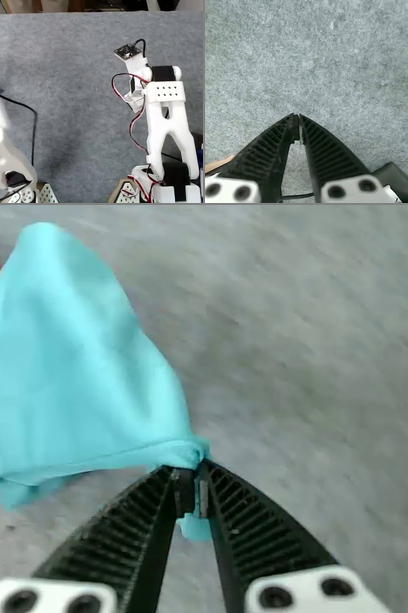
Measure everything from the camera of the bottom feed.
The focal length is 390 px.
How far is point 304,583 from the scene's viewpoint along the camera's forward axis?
0.243 ft

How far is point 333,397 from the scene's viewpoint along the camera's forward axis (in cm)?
28.1

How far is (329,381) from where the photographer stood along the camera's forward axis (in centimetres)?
28.1

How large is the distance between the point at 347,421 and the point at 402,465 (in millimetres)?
51

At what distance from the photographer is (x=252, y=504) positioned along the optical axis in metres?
0.105

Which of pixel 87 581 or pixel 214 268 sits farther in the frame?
pixel 214 268

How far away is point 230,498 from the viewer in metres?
0.107

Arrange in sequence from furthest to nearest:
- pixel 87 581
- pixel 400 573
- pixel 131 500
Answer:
pixel 400 573 → pixel 131 500 → pixel 87 581

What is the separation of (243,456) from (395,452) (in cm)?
11.0

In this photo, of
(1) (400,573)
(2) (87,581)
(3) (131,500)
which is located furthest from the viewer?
(1) (400,573)

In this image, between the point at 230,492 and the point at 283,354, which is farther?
the point at 283,354

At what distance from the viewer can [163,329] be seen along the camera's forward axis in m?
0.288

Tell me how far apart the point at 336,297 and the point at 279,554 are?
243 millimetres

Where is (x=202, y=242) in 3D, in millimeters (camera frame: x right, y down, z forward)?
(-1, -124, 290)

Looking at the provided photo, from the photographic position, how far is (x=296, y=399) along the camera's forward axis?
28.1cm

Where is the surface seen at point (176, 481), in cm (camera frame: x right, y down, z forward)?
(-0.9, 2.3, 12.2)

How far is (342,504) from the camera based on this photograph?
27.9 cm

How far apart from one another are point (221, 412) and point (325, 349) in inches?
3.50

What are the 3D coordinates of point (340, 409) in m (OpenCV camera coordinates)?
(0.099, 0.000, 0.280)

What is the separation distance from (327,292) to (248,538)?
239 millimetres

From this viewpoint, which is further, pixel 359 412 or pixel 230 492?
pixel 359 412

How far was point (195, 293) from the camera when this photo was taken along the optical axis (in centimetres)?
28.8

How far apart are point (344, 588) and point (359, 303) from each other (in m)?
0.253
